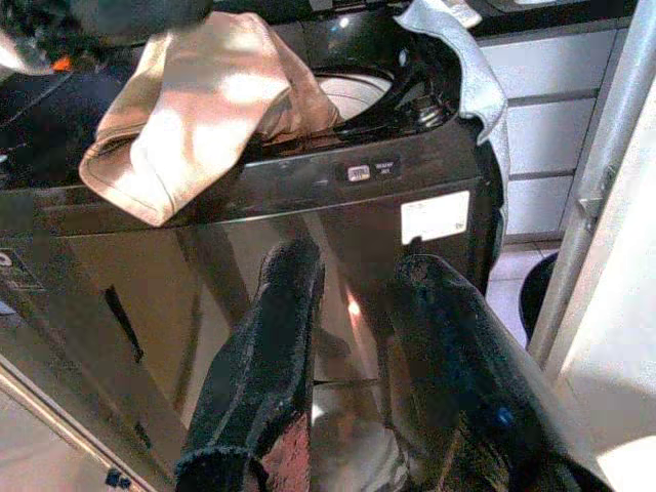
**dist the beige garment located at x=194, y=101 to the washer located at x=308, y=204? Reply in plain English.**
Straight-line distance, the beige garment located at x=194, y=101 to the washer located at x=308, y=204: 126 mm.

**Taking the spot at x=609, y=172 as the closer one, how much farther is the washer located at x=308, y=204? Use a full sentence.**
Along the depth axis, the washer located at x=308, y=204 lies beyond the spot at x=609, y=172 by 77 mm.

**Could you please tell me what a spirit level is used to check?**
A spirit level is used to check whether a surface is perfectly horizontal or vertical.

**What's the camera's distance to the spot at x=353, y=151? Use a full sentence.**
Relative to the camera, the spot at x=353, y=151 sits at a depth of 345 mm.

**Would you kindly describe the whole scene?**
A dark, glossy top-loading machine stands open in the middle of the view, with a beige fabric item hanging over its front edge and a light grey cloth draped at its right side. Two dark gripper fingers reach in from the bottom of the photo. White drawers and a pale tiled floor can be seen on the right.

**what depth is the beige garment located at x=194, y=101 at
Use a full sentence.**
The depth of the beige garment located at x=194, y=101 is 308 mm.

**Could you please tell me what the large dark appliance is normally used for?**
Washing clothes.

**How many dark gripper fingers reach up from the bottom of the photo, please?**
There are two dark gripper fingers.

